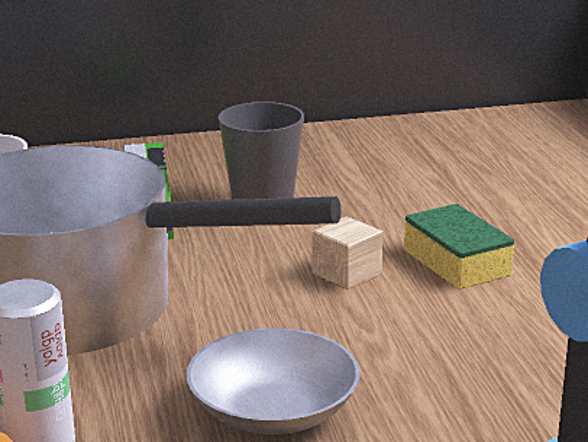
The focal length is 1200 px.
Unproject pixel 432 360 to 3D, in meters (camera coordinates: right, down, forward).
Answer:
(0.115, 0.115, 0.999)

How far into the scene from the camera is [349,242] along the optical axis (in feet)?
3.596

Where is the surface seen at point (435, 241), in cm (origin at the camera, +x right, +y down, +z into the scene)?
(13.2, 1.9, 112.7)

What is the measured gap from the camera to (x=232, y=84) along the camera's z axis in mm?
1487

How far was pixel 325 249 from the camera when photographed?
1116mm

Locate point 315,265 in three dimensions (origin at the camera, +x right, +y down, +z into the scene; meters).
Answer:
(0.020, 0.042, 1.134)

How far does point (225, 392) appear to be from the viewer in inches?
37.10

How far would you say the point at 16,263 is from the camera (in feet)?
3.173

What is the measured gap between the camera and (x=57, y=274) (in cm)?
97.3

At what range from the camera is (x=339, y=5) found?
147.5cm

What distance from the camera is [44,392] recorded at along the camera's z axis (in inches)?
32.74

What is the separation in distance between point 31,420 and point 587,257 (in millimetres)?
397

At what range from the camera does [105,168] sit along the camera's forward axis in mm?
1136
